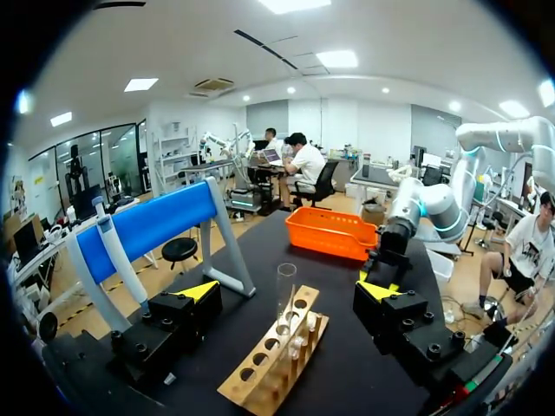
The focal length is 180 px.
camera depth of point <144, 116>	320 cm
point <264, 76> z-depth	311 cm
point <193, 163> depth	460 cm
